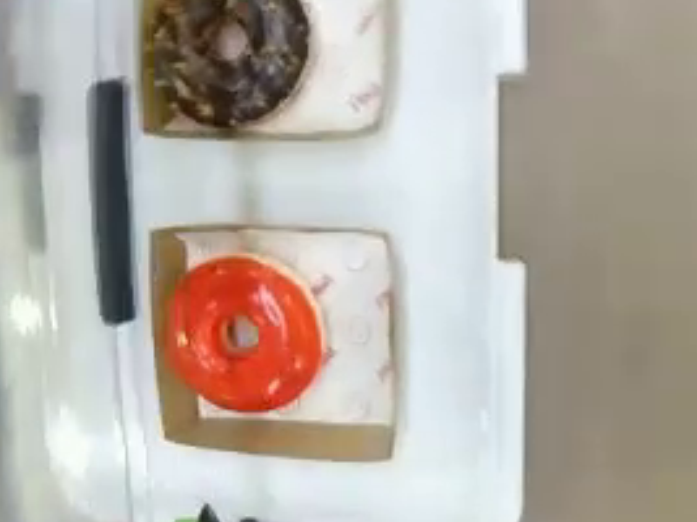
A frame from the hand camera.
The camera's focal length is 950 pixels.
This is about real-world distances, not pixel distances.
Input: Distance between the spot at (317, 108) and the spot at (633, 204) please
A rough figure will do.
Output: 18cm
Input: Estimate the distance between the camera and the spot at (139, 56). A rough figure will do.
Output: 51cm
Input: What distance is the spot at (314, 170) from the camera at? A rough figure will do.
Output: 52cm
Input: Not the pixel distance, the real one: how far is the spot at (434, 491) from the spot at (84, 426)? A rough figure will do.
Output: 23cm
